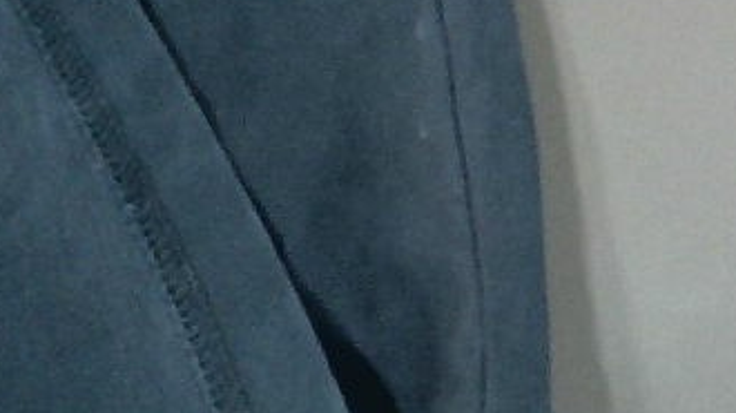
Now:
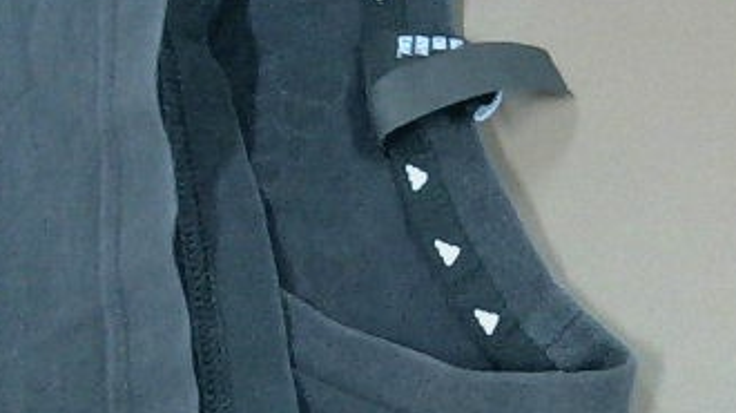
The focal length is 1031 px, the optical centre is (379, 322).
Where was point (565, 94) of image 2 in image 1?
out of view
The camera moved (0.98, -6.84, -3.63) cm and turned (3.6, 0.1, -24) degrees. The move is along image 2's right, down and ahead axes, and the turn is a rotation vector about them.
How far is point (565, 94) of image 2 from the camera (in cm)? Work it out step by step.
Match in image 1: out of view, so can't triangulate
Depth ≈ 28.7 cm
